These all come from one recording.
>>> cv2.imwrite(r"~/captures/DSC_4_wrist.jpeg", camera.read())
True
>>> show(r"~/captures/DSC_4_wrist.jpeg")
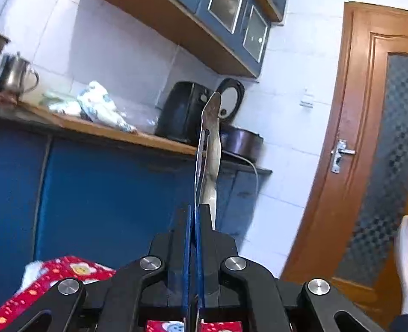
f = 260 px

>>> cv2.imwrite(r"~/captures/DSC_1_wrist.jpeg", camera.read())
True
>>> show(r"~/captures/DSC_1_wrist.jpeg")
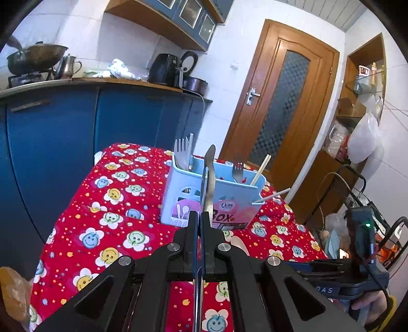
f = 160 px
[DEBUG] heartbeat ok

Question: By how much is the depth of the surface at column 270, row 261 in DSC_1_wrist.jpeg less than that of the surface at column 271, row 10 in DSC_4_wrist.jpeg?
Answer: 131.5 cm

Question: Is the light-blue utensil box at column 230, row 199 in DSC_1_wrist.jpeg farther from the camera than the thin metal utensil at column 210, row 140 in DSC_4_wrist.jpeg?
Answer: yes

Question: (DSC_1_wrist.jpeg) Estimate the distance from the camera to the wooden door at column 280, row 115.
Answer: 129.8 cm

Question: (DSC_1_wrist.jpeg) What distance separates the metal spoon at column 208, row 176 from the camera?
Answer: 13.5 cm

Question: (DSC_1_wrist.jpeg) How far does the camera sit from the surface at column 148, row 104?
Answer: 75.4 cm

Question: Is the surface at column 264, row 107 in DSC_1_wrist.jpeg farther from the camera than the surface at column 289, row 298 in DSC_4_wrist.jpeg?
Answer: yes

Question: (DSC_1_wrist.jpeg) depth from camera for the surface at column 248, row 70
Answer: 125.3 cm

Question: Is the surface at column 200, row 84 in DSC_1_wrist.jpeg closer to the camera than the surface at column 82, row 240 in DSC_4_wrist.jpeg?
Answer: no

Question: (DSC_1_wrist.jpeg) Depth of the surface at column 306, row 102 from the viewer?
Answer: 114.3 cm

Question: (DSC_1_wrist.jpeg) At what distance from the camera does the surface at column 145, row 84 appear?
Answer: 61.7 cm

